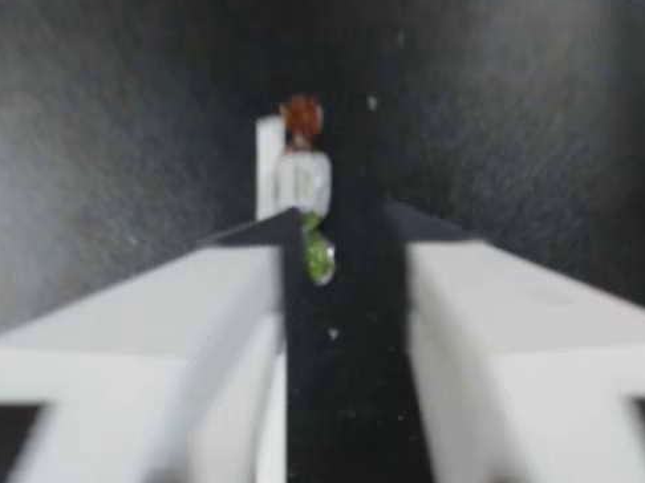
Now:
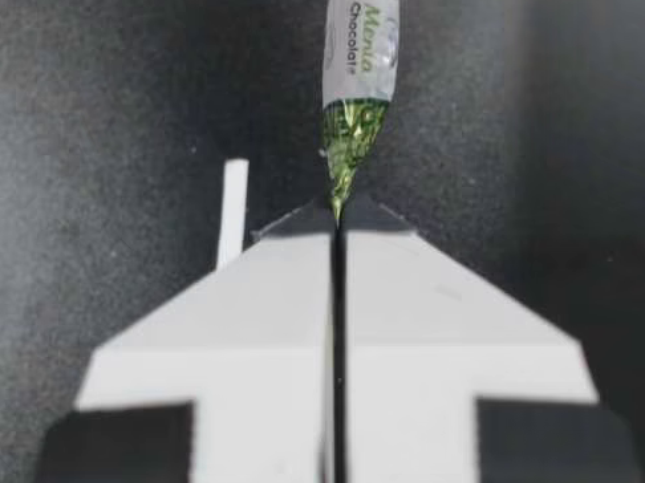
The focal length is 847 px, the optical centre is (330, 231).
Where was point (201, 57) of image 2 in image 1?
[219, 7]
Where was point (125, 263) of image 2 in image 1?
[146, 250]
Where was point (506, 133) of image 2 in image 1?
[594, 56]
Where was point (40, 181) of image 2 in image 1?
[43, 164]
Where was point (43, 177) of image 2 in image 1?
[46, 160]
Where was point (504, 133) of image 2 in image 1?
[592, 57]
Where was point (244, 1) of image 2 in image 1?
out of view
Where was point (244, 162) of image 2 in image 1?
[279, 121]
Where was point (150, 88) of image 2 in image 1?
[163, 47]
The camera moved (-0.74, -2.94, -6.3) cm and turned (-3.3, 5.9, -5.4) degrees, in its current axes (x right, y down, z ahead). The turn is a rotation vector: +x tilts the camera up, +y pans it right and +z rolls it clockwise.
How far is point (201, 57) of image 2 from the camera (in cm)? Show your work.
Match in image 1: (219, 7)
Lens distortion: small
Without the rotation = (219, 7) rotated by (3.3, -5.9, 5.4) degrees = (151, -65)
Shift in y = -65 - 57 = -122 px
Pixels from centre = -65 - 231 = -296 px
Depth = (focal length · move down - pixels from centre · move ahead) / shift = (847 · (-2.94) - (-296) · (-6.3)) / (-122) = (-2490.18 - 1864.8) / (-122) = -4354.98 / (-122) = 35.7 cm
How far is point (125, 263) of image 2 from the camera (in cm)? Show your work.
Match in image 1: (146, 250)
Lens distortion: small
Without the rotation = (146, 250) rotated by (3.3, -5.9, 5.4) degrees = (53, 179)
Shift in y = 179 - 263 = -84 px
Pixels from centre = 179 - 231 = -52 px
Depth = (focal length · move down - pixels from centre · move ahead) / shift = (847 · (-2.94) - (-52) · (-6.3)) / (-84) = (-2490.18 - 327.6) / (-84) = -2817.78 / (-84) = 33.5 cm
